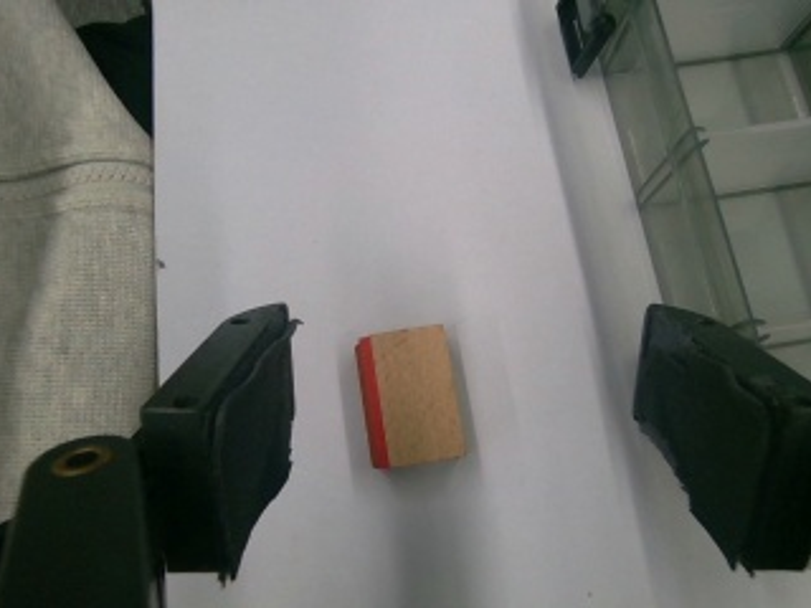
How wide is the wooden block, for grasping purposes, in mm?
=> 25 mm
